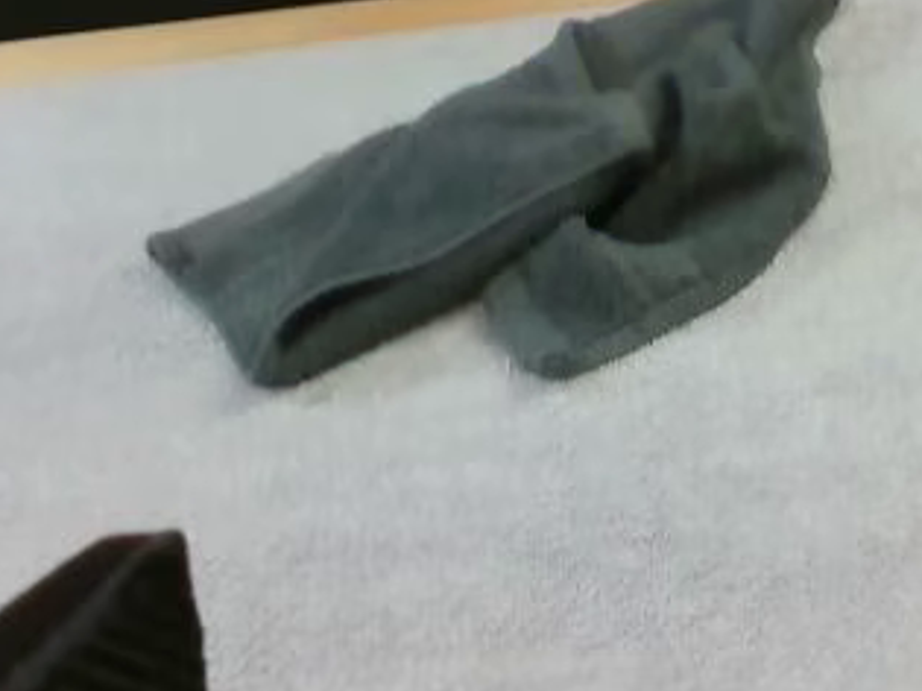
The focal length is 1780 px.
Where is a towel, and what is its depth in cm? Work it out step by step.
Location: (642, 162)
Edges: (243, 369), (815, 74)
Span in pixels = √((815 − 243)² + (369 − 74)²) = 644 px
True span ≈ 25.0 cm
Depth = focal length × true span / span in pixels = 1780 × 25.0 / 644 = 69.1 cm
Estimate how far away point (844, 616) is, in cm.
49.8
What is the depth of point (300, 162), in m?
0.720
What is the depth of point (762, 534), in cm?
52.7
